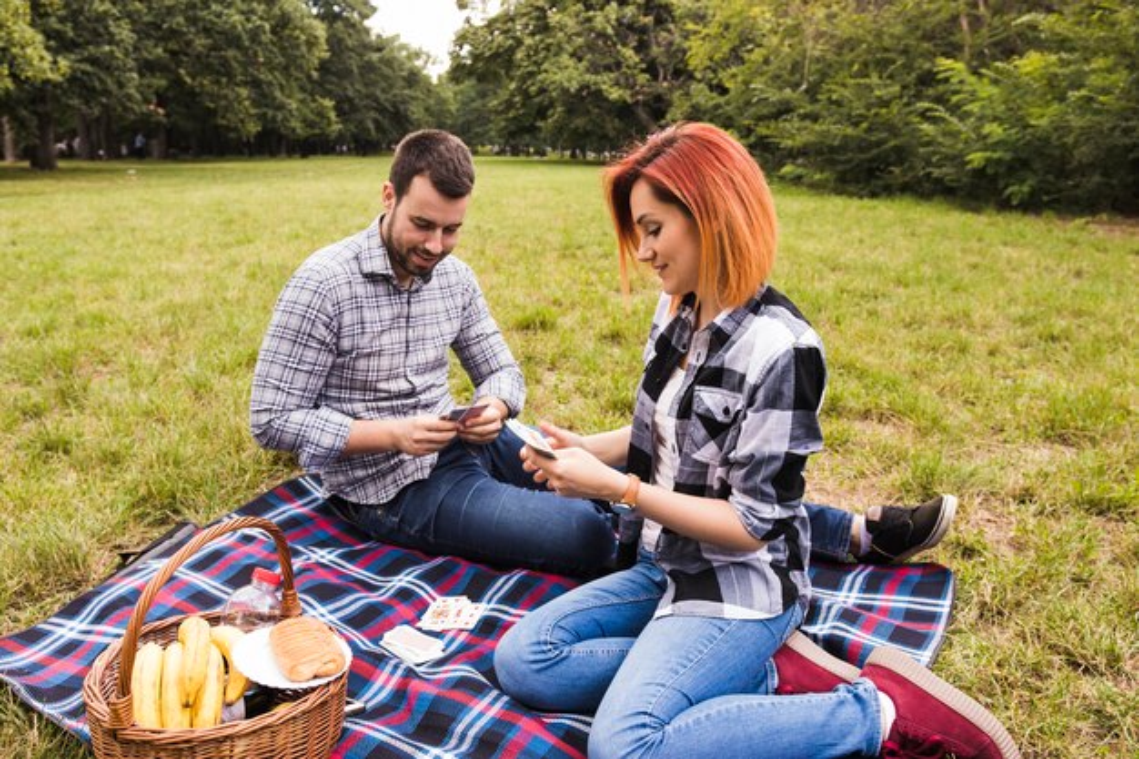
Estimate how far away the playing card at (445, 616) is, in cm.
296.5
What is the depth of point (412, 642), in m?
2.777
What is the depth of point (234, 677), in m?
2.195
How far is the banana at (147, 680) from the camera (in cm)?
199.2
